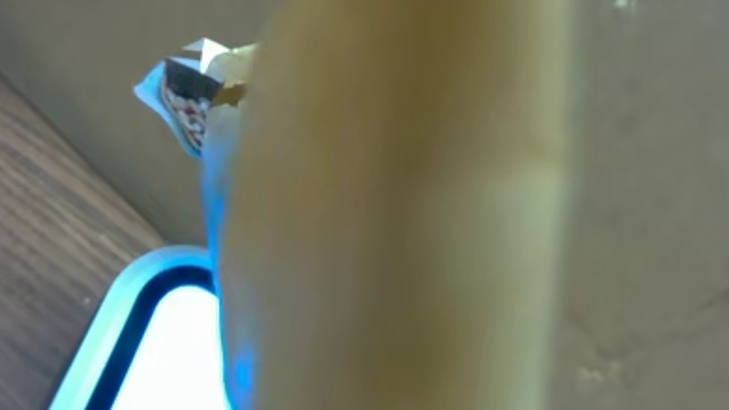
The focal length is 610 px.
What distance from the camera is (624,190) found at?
0.662 ft

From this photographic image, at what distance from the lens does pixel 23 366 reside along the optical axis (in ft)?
0.76

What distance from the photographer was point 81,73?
0.952ft

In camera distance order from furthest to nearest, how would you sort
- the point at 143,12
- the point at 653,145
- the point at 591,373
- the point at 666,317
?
the point at 143,12
the point at 591,373
the point at 666,317
the point at 653,145

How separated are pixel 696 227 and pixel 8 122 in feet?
0.96

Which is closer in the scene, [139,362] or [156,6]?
[139,362]

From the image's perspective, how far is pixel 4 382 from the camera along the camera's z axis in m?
0.23

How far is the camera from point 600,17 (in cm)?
18.2

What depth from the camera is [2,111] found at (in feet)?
0.94

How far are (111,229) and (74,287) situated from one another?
34mm

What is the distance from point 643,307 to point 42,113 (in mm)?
281

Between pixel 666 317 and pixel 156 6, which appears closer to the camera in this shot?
pixel 666 317

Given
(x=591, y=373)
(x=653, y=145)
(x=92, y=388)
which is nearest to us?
(x=92, y=388)

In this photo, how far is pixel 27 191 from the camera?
271 millimetres

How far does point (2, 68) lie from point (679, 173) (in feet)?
1.00

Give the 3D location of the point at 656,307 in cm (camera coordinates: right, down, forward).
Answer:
(10.5, 3.7, 21.5)

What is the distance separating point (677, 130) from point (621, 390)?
0.355 ft

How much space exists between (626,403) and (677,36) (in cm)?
14.3

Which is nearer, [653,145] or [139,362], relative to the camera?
[139,362]

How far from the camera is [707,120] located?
0.594 ft

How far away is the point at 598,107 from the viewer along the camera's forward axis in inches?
7.63

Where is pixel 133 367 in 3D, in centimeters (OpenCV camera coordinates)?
(-6.2, 4.4, 17.0)

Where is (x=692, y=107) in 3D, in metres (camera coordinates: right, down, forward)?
(0.102, -0.030, 0.181)
